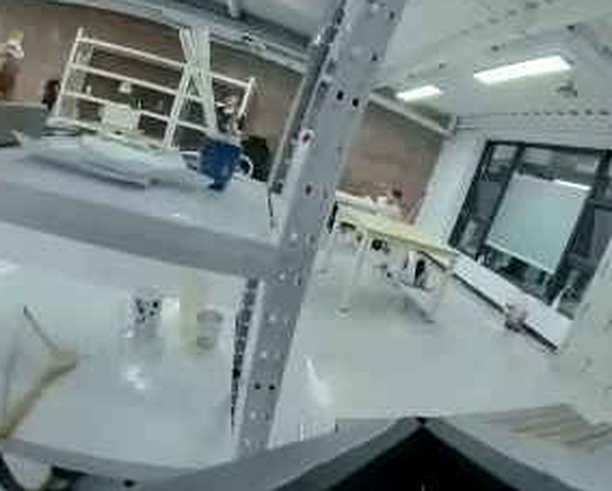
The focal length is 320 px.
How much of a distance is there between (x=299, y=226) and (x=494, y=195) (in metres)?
4.74

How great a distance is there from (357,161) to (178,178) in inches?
185.25

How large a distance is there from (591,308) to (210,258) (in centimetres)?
314.7

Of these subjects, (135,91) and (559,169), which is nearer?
(559,169)

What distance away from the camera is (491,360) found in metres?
2.36

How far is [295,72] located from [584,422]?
19.199 feet

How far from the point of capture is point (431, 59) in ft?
11.08

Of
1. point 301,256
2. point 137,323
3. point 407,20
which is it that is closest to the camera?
point 301,256

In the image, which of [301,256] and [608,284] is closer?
[301,256]

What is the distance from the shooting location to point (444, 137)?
480.9cm

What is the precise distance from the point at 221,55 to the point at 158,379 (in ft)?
17.79

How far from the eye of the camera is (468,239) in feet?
15.08

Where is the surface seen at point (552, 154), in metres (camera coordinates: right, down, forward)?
(3.298, -1.350, 3.559)

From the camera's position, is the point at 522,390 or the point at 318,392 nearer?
the point at 318,392

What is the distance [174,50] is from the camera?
471.0 centimetres

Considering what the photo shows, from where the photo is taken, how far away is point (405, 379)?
6.296 feet

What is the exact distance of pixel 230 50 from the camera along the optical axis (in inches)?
194.06

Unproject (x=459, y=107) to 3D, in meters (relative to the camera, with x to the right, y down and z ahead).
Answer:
(2.186, -2.155, 4.342)

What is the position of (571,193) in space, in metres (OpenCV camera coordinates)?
(3.277, -0.726, 3.174)

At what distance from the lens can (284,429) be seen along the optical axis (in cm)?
137.1

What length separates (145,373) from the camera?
71.4 centimetres

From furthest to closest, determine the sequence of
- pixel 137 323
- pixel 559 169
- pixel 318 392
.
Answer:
pixel 559 169 → pixel 318 392 → pixel 137 323

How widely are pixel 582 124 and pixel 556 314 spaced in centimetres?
241.3
